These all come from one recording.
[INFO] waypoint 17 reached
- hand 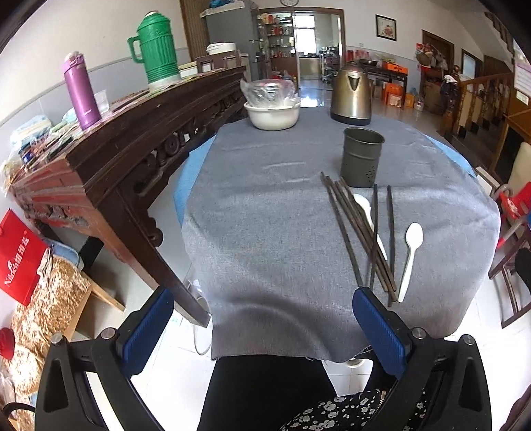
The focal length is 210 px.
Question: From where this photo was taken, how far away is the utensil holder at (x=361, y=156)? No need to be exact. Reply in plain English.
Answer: The utensil holder at (x=361, y=156) sits 337 mm from the camera.

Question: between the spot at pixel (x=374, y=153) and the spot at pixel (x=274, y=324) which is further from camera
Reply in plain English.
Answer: Of the spot at pixel (x=374, y=153) and the spot at pixel (x=274, y=324), the more distant from the viewpoint is the spot at pixel (x=374, y=153).

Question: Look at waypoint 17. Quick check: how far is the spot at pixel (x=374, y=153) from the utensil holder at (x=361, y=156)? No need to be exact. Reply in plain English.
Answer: As the crow flies, the spot at pixel (x=374, y=153) to the utensil holder at (x=361, y=156) is 26 mm.

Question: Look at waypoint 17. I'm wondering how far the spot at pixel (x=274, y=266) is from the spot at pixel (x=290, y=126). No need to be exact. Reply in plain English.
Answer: Straight-line distance, the spot at pixel (x=290, y=126) to the spot at pixel (x=274, y=266): 483 mm.

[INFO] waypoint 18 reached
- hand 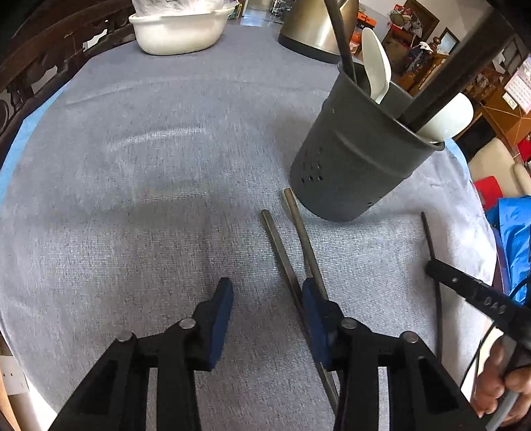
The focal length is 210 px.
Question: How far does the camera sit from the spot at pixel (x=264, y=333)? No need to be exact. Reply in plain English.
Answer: The z-distance from the camera to the spot at pixel (x=264, y=333) is 115 mm.

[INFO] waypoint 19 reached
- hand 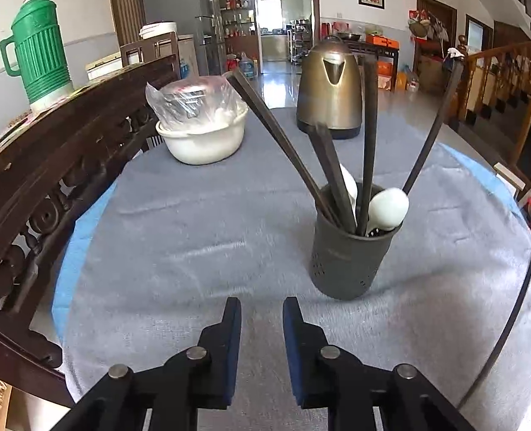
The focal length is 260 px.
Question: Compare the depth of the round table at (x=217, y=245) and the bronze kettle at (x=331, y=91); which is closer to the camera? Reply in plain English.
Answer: In this photo, of the round table at (x=217, y=245) and the bronze kettle at (x=331, y=91), the one closer to the camera is the round table.

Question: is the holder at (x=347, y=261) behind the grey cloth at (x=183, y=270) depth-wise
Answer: No.

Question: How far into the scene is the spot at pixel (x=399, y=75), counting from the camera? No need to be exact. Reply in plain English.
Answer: Along the camera's viewing axis, the spot at pixel (x=399, y=75) is 3374 mm out.

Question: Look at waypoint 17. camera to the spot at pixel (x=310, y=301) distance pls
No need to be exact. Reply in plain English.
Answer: The spot at pixel (x=310, y=301) sits 236 mm from the camera.

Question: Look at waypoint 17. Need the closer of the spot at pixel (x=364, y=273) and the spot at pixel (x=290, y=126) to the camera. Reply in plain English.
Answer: Between the spot at pixel (x=364, y=273) and the spot at pixel (x=290, y=126), the one more in the foreground is the spot at pixel (x=364, y=273).

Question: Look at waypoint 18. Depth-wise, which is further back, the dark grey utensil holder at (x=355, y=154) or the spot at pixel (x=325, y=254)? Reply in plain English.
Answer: In terms of distance to the camera, between the dark grey utensil holder at (x=355, y=154) and the spot at pixel (x=325, y=254) the larger belongs to the spot at pixel (x=325, y=254).

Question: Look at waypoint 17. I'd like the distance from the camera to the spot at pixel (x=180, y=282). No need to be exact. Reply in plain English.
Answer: Seen from the camera, the spot at pixel (x=180, y=282) lies at a depth of 562 mm.

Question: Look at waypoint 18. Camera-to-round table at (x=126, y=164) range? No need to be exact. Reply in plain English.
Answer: The round table at (x=126, y=164) appears at a camera distance of 144 mm.

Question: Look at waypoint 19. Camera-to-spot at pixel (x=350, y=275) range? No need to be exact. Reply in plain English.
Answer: The distance between the camera and the spot at pixel (x=350, y=275) comes out to 217 mm.

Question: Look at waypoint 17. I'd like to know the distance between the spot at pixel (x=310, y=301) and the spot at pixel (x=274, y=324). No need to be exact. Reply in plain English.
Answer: The direct distance between the spot at pixel (x=310, y=301) and the spot at pixel (x=274, y=324) works out to 55 mm.

